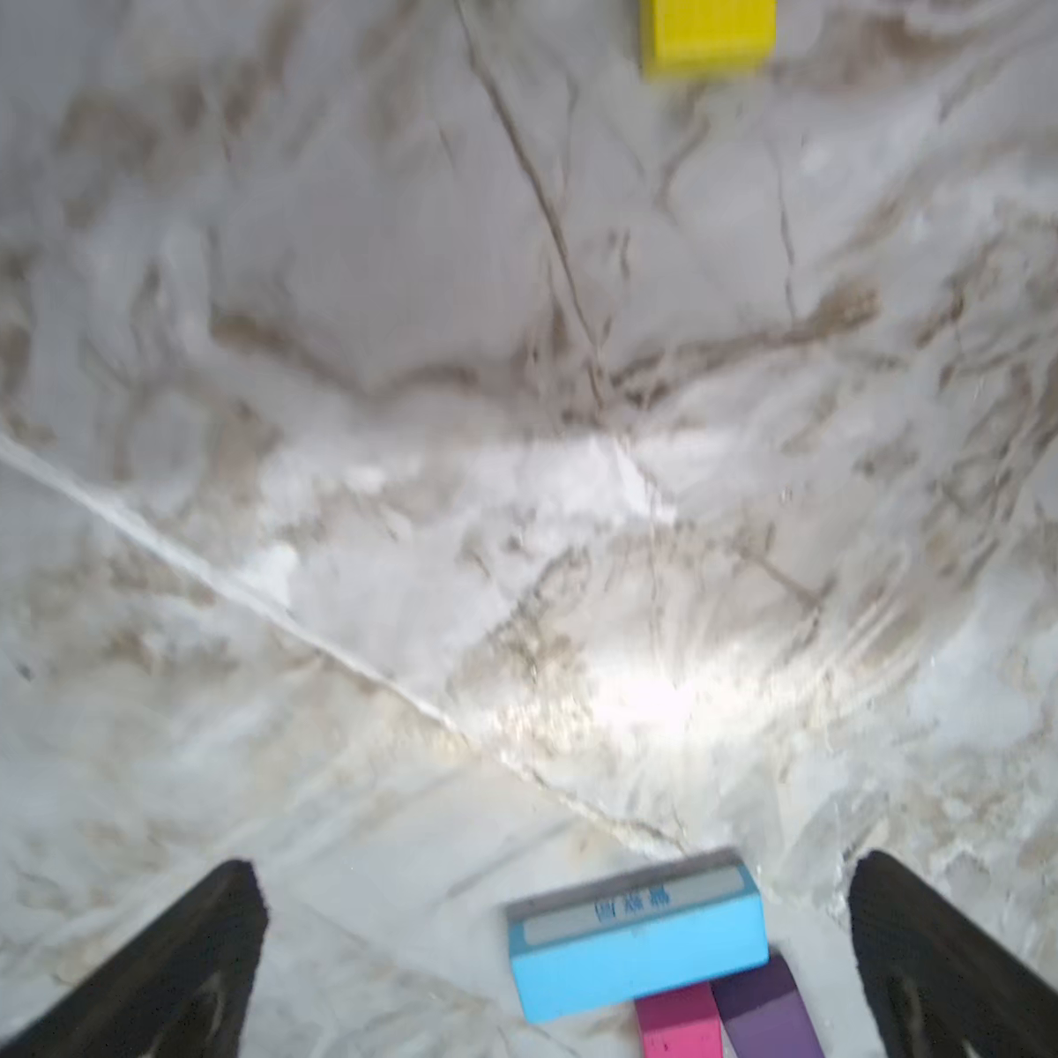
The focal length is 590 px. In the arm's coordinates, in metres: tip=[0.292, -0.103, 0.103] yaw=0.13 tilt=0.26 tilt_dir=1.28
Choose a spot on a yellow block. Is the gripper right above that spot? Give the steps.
Yellow block: at (698, 34)
Where the gripper would land: (523, 648)
Gap right in the picture ≈ 0.042 m
Gap up in the picture ≈ 0.148 m
Picture right, in the arm's axes = (cos(yaw), sin(yaw)) = (cos(0.13), sin(0.13)) = (0.992, 0.130)
Picture up, in the arm's axes = (-sin(yaw), cos(yaw)) = (-0.130, 0.992)
Move = gap right × picture right + gap up × picture up = 0.042 × (0.992, 0.130) + 0.148 × (-0.130, 0.992) = (0.022, 0.152) m
Target = tip + move = (0.292, -0.103) + (0.022, 0.152) = (0.314, 0.049) m
Distance to move = √(0.022² + 0.152²) = 0.154 m
Lined up (within 0.02 m)? 0.154 ≥ 0.02, so no
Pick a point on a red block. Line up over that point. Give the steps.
Red block: at (674, 1016)
Where the gripper would land: (523, 648)
Gap right in the picture ≈ 0.051 m
Gap up in the picture ≈ -0.128 m
Picture right, in the arm's axes = (cos(yaw), sin(yaw)) = (cos(0.13), sin(0.13)) = (0.992, 0.130)
Picture up, in the arm's axes = (-sin(yaw), cos(yaw)) = (-0.130, 0.992)
Move = gap right × picture right + gap up × picture up = 0.051 × (0.992, 0.130) + (-0.128) × (-0.130, 0.992) = (0.067, -0.120) m
Target = tip + move = (0.292, -0.103) + (0.067, -0.120) = (0.359, -0.223) m
Distance to move = √(0.067² + (-0.120)²) = 0.137 m
Already lined up (within 0.02 m)? 0.137 ≥ 0.02, so no
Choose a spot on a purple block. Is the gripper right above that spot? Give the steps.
Purple block: at (763, 1011)
Where the gripper would land: (523, 648)
Gap right in the picture ≈ 0.081 m
Gap up in the picture ≈ -0.127 m
Picture right, in the arm's axes = (cos(yaw), sin(yaw)) = (cos(0.13), sin(0.13)) = (0.992, 0.130)
Picture up, in the arm's axes = (-sin(yaw), cos(yaw)) = (-0.130, 0.992)
Move = gap right × picture right + gap up × picture up = 0.081 × (0.992, 0.130) + (-0.127) × (-0.130, 0.992) = (0.097, -0.115) m
Target = tip + move = (0.292, -0.103) + (0.097, -0.115) = (0.389, -0.218) m
Distance to move = √(0.097² + (-0.115)²) = 0.150 m
Lined up (within 0.02 m)? 0.150 ≥ 0.02, so no
